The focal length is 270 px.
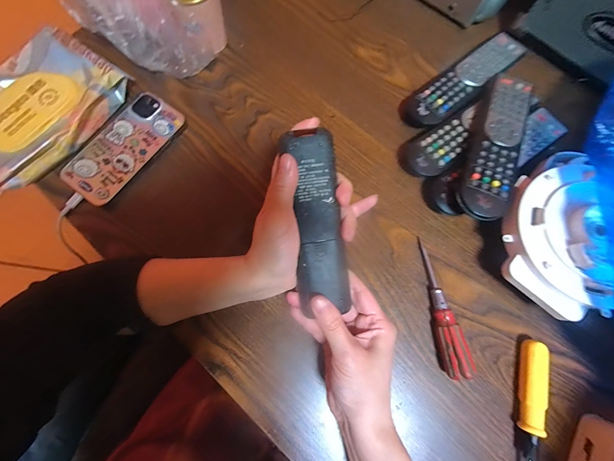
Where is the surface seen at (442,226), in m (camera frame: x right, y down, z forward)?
(0.158, -0.005, 0.316)

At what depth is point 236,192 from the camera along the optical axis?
0.330 metres

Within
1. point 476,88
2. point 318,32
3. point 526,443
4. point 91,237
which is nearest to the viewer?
point 526,443

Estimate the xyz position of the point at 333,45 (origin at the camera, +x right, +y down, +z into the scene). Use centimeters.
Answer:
(3.7, -26.1, 38.2)

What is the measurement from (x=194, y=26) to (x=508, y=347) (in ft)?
1.637

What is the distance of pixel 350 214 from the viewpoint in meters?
0.222

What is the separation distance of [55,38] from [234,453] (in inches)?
22.03

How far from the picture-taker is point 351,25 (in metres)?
0.392

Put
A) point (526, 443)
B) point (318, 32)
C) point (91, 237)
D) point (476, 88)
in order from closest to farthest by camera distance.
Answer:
point (526, 443), point (91, 237), point (476, 88), point (318, 32)

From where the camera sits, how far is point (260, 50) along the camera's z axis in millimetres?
376

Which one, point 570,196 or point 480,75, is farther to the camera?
point 480,75

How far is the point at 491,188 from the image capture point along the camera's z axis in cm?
27.3

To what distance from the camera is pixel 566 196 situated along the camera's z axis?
0.869 feet

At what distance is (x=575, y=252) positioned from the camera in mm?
250

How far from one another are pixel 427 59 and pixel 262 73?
226 mm

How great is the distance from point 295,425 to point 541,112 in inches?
17.95

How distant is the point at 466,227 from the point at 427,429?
21.5 centimetres

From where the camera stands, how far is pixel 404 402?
0.881 ft

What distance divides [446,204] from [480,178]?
0.042m

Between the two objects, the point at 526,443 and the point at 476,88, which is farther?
the point at 476,88

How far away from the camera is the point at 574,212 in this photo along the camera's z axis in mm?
260

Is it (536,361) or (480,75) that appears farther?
(480,75)

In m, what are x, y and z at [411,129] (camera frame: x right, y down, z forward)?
(0.135, -0.131, 0.351)
